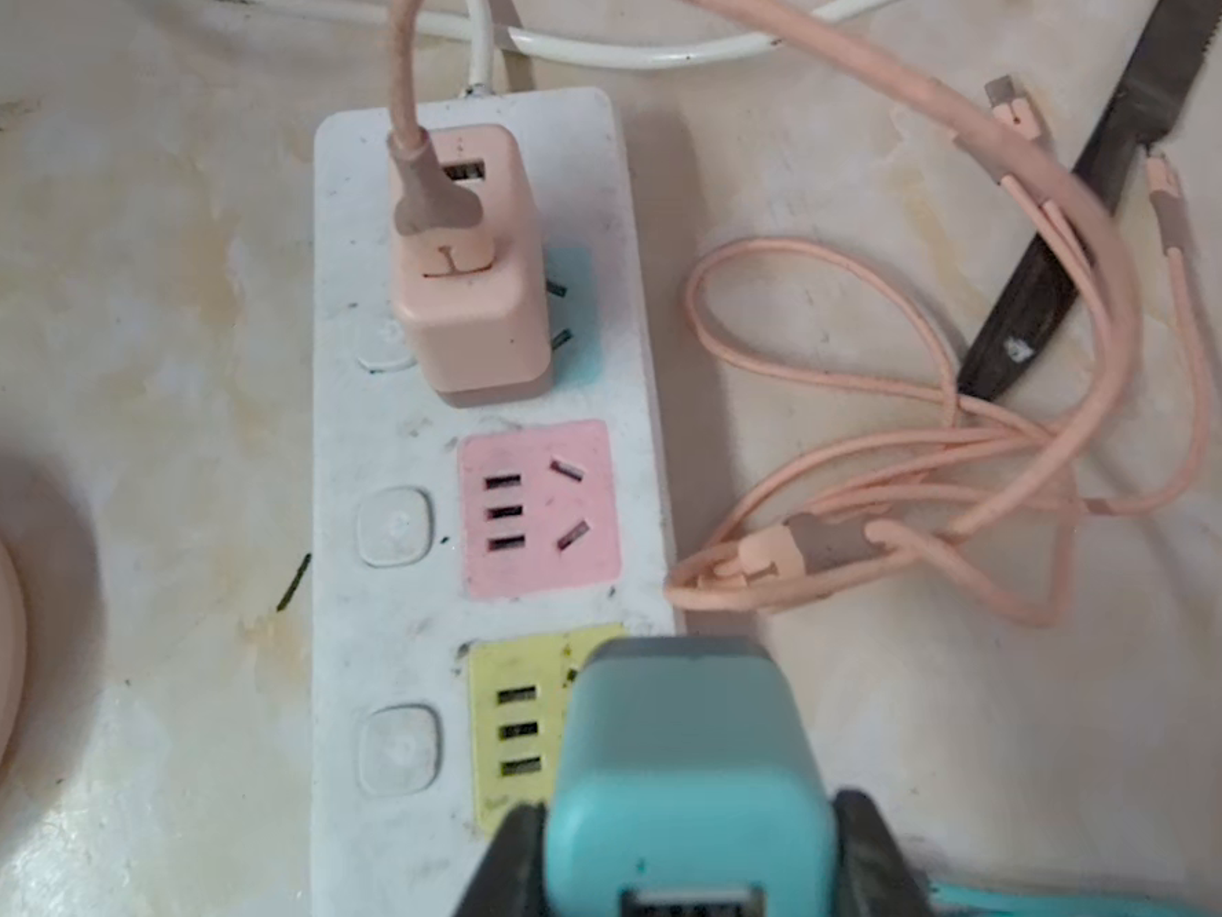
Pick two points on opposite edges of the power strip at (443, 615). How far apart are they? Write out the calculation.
Actual size ~ 7.7 cm
Edges: (313, 614), (676, 617)
Size in pixels = sqrt((676 - 313)**2 + (617 - 614)**2) = 363 px
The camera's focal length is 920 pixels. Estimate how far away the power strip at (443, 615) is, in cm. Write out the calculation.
Depth = focal length * actual size / size in pixels = 920 * 7.7 / 363 = 19.5 cm
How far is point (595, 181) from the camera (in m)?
0.232
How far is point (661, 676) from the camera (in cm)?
10.3
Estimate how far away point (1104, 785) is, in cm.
21.6
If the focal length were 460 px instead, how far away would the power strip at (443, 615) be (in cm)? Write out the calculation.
Depth = focal length * actual size / size in pixels = 460 * 7.7 / 363 = 9.8 cm
